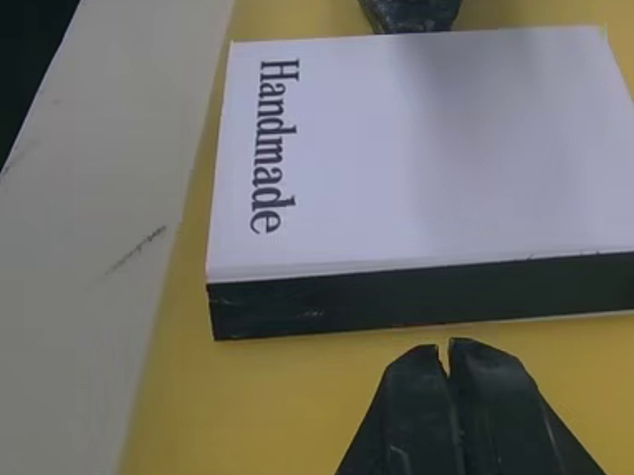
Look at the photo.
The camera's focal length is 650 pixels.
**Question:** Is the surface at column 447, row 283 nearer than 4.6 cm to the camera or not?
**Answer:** Nope.

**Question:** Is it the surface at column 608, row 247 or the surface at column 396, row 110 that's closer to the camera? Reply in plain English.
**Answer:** The nearer one is the surface at column 608, row 247.

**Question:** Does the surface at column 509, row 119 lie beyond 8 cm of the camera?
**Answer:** Yep.

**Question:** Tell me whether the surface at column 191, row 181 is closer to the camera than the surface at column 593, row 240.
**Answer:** Nope.

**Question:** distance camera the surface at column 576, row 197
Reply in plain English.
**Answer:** The depth is 11.5 cm.

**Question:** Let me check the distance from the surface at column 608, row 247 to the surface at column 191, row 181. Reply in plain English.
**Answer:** Approximately 9.1 cm.

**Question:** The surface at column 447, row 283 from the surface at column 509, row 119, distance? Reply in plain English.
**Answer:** My estimate is 4.0 cm.

